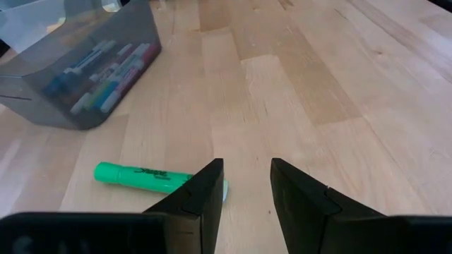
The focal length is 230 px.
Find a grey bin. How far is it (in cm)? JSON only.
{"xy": [78, 65], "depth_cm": 22.2}
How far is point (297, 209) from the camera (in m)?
0.077
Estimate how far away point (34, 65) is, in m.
0.295
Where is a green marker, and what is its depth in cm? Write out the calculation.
Location: (154, 180)
Edges: (141, 188), (144, 168)
Apparent span = √((144 - 141)² + (188 - 168)²) = 20 px
Real span ≈ 1.6 cm
Depth = focal length · real span / apparent span = 230 · 1.6 / 20 = 18.4 cm
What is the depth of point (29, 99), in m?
0.222
